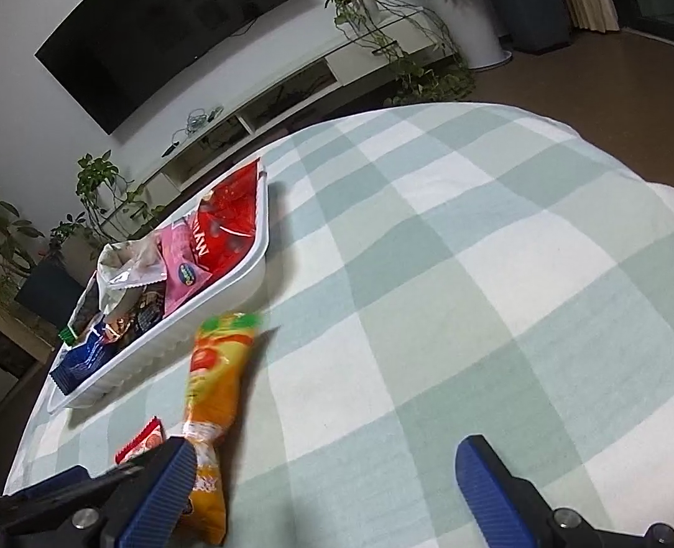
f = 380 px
[request] What distance separates the surface at (x=470, y=188) from the camera? (in inches)
[reply] 8.0 inches.
[request] Give me the range from the camera to the surface at (x=536, y=184). (in inches)
[reply] Maybe 7.0 inches.
[request] How much distance separates the camera from the surface at (x=470, y=67)? (in inches)
[reply] Roughly 64.8 inches from the viewpoint.
